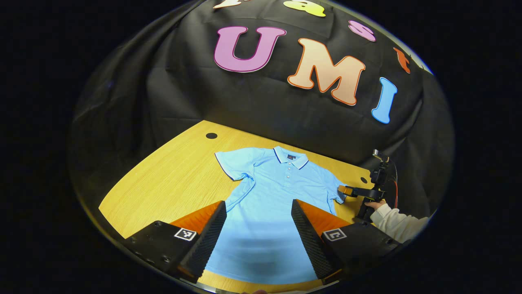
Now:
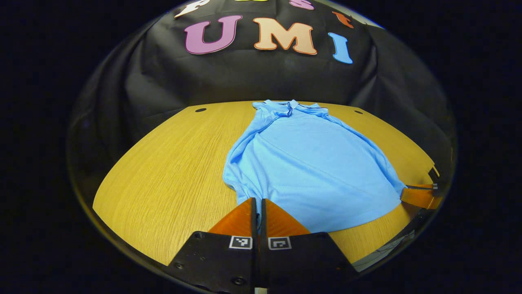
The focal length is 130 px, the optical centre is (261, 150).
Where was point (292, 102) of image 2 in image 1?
[302, 158]
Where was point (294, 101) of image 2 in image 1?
[304, 157]
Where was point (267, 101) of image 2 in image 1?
[278, 149]
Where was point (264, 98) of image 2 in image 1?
[279, 139]
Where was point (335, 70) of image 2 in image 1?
[365, 129]
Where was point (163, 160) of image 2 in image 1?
[159, 205]
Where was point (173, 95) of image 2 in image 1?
[191, 104]
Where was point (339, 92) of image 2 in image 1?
[357, 152]
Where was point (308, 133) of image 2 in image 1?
[286, 218]
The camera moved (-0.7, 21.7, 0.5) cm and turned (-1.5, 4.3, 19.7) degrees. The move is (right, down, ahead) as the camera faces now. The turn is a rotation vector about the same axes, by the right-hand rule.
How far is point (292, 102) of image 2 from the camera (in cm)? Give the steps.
Match in image 1: (302, 158)
Lens distortion: too large to triangulate
Estimated depth ≈ 54.0 cm
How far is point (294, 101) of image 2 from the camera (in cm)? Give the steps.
Match in image 1: (304, 157)
Lens distortion: too large to triangulate
Estimated depth ≈ 54.3 cm
